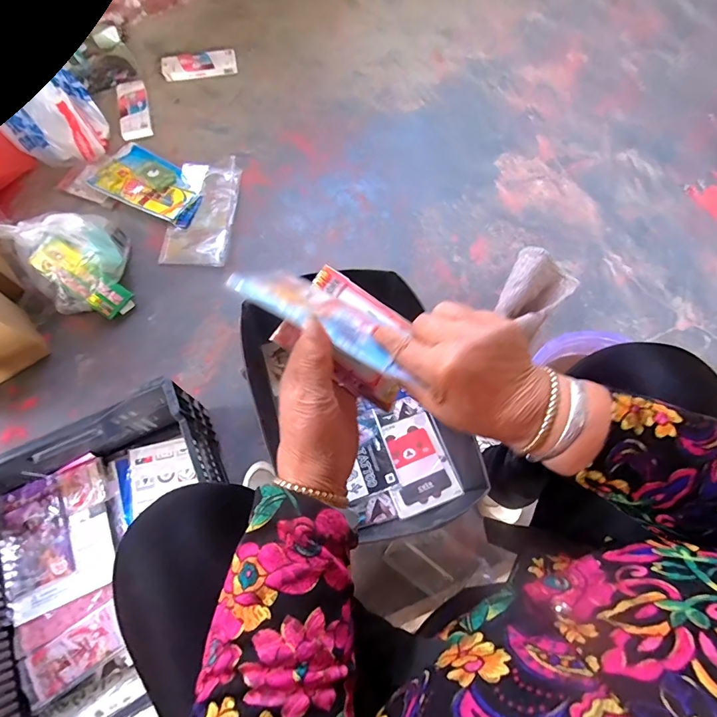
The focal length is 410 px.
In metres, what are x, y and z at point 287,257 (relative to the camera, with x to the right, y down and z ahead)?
(-0.167, -0.238, 0.964)

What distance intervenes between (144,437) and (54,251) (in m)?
0.425

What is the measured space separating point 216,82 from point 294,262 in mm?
728

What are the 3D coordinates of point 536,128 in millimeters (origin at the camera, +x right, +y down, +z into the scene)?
(518, -669, 1188)

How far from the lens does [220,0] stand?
4.655 ft

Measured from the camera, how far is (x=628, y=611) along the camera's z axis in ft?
0.716

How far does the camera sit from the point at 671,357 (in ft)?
1.289

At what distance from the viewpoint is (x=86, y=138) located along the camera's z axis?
3.428 feet

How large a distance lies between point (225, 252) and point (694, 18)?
1.830 m

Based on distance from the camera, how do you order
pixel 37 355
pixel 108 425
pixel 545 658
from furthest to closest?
pixel 37 355, pixel 108 425, pixel 545 658

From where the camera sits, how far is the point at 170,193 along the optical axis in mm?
1024

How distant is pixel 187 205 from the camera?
102.0 cm

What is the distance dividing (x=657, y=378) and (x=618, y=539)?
15.4cm

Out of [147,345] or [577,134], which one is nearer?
[147,345]

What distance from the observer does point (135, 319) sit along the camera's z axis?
2.988ft

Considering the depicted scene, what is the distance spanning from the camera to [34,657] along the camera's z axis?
2.030 ft

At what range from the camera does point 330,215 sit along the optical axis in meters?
1.040

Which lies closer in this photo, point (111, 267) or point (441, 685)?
point (441, 685)

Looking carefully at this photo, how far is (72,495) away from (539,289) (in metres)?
0.791

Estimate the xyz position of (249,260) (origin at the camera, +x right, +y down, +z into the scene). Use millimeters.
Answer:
(-252, -228, 947)

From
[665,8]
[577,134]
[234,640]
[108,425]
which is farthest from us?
[665,8]

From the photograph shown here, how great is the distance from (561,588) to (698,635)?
7.2 centimetres

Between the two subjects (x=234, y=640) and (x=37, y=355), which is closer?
(x=234, y=640)
